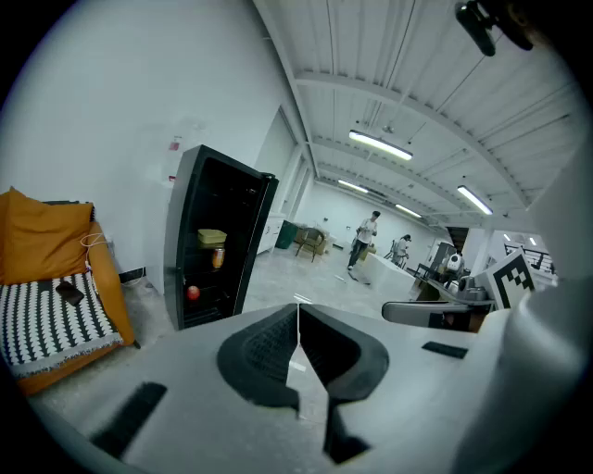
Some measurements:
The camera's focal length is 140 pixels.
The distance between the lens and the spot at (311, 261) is 3.040 metres.
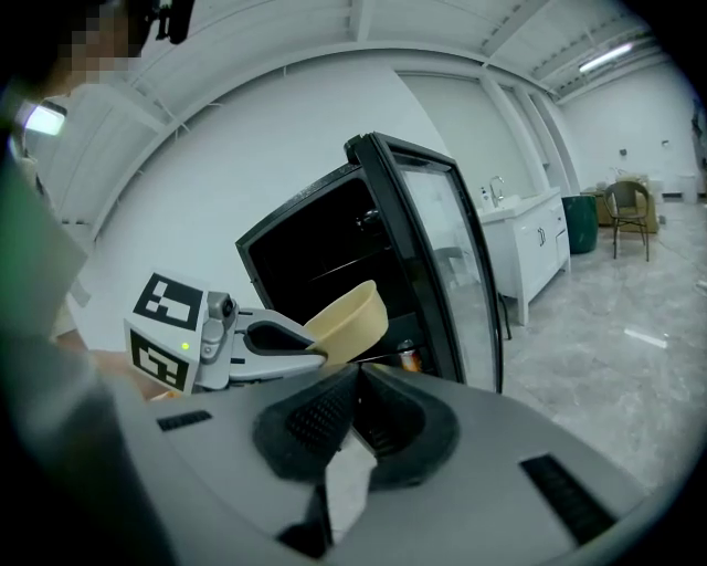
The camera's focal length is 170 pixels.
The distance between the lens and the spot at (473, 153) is 1.131 metres.
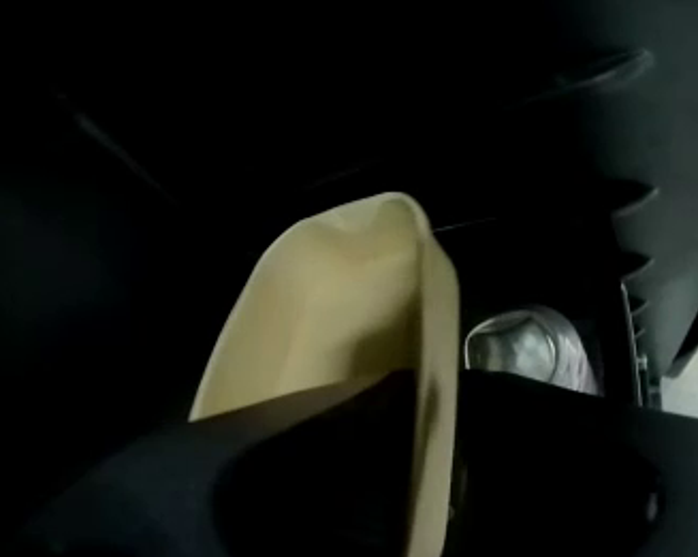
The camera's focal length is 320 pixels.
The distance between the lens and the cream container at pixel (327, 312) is 0.167 metres.
